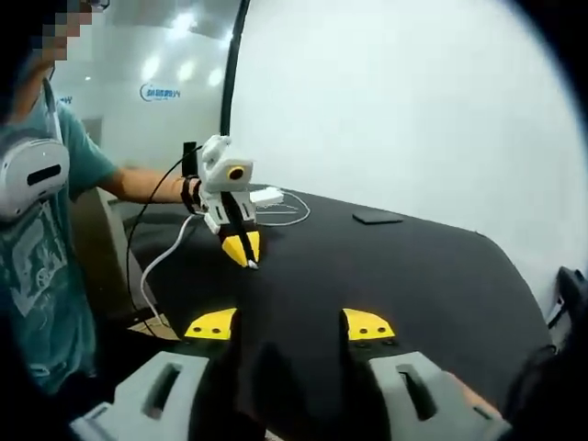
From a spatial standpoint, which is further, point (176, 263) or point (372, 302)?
point (176, 263)

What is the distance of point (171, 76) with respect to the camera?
2.208 feet

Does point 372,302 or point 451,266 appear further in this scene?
point 451,266

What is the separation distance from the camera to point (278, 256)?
306 millimetres

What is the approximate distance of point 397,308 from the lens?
0.627ft

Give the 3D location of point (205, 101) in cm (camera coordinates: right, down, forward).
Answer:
(-52.0, -70.1, 90.9)

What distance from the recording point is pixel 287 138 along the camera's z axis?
84.9 centimetres

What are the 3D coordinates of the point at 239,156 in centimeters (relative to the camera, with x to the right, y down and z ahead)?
(-7.8, -9.2, 26.5)

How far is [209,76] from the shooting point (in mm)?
855

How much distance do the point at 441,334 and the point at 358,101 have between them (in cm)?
75.5

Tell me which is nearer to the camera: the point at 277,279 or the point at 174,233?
the point at 277,279

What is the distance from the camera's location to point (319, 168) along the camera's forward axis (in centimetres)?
79.5

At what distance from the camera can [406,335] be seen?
0.148m

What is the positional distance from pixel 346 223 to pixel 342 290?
0.280 metres

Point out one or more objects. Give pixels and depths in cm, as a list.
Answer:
- phone (377,218): 54.0 cm
- black table (413,276): 25.4 cm

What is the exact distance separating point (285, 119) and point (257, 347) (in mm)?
900

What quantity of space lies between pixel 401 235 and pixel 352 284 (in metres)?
0.261

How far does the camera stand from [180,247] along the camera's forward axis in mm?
303
